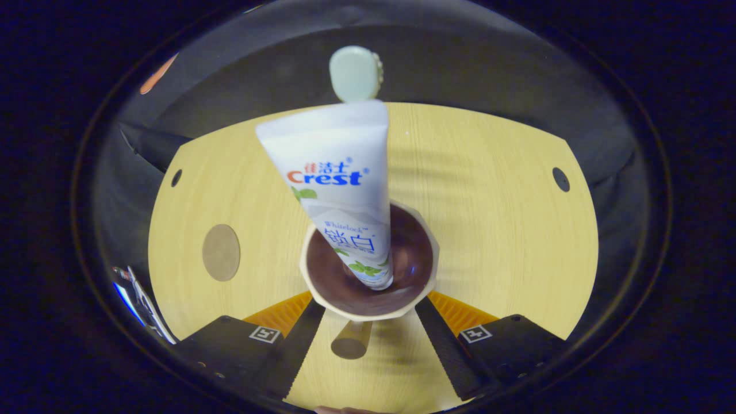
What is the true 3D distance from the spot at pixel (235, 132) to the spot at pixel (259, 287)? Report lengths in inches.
around 13.6 in
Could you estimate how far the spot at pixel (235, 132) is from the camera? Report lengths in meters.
around 0.277 m
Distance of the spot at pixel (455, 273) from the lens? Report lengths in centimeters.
around 18.9 cm
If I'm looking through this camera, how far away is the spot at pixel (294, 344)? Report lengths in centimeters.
around 7.4 cm
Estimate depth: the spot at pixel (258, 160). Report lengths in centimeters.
around 24.8 cm
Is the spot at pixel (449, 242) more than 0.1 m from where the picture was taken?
yes
